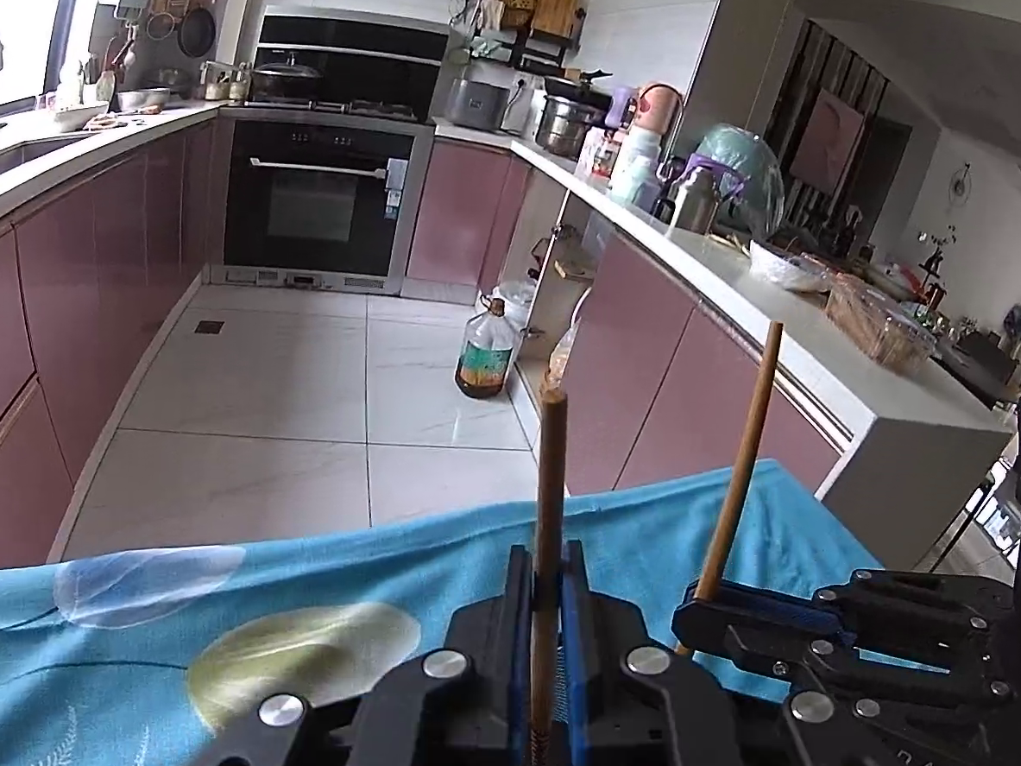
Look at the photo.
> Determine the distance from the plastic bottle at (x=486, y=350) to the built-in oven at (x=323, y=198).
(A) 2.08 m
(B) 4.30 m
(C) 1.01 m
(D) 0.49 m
C
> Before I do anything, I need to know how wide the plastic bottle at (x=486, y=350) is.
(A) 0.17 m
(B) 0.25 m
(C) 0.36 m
A
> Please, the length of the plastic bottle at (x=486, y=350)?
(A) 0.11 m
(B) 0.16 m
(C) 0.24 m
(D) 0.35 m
D
